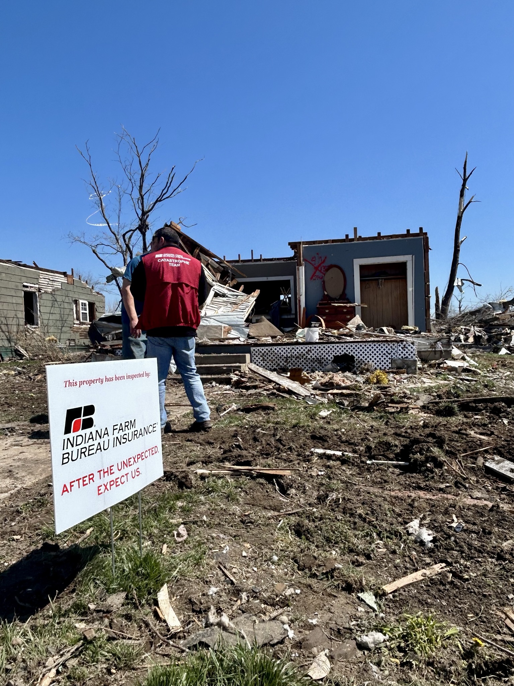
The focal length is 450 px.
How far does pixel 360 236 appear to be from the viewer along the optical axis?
17.2 m

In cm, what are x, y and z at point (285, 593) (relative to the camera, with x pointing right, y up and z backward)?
(15, -128, -230)

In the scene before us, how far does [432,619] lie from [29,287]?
24.7 m

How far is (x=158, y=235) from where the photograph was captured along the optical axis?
195 inches

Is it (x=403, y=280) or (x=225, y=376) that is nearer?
(x=225, y=376)

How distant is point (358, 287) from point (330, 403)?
35.4 ft

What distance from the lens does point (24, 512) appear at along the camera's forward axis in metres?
3.24

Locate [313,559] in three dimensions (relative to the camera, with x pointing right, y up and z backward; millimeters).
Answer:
(327, -1246, -2574)

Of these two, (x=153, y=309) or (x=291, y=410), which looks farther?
(x=291, y=410)

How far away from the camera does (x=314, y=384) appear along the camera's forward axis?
29.8 feet

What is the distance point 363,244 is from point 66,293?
17.3 m

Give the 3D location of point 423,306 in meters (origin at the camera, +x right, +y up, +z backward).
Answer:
(6.31, 1.39, -16.97)

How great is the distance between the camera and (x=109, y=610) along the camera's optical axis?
6.93 ft

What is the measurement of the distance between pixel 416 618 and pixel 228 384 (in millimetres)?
7719

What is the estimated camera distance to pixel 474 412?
6461 mm

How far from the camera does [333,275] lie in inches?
685

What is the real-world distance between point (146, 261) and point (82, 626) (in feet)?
11.6

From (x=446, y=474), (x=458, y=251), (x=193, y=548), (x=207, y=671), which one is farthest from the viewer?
(x=458, y=251)

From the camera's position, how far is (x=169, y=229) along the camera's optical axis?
503 centimetres

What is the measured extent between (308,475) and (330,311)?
1338 centimetres

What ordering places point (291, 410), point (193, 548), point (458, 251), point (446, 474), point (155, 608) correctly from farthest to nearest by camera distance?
point (458, 251) > point (291, 410) > point (446, 474) > point (193, 548) > point (155, 608)

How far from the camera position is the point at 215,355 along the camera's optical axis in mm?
10867

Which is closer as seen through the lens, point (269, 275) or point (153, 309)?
point (153, 309)
